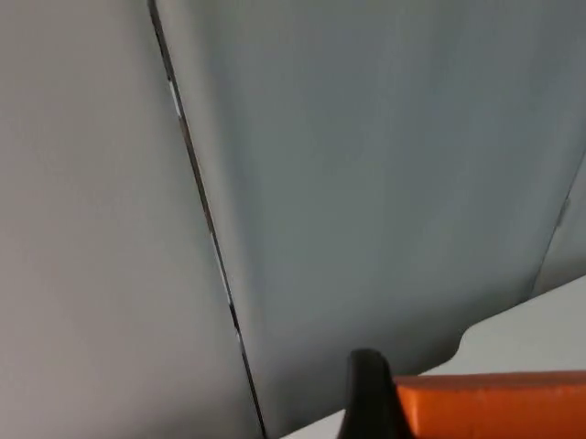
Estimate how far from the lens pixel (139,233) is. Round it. approx. 17 inches
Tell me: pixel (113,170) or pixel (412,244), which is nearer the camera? pixel (113,170)
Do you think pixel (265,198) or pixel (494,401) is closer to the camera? pixel (494,401)
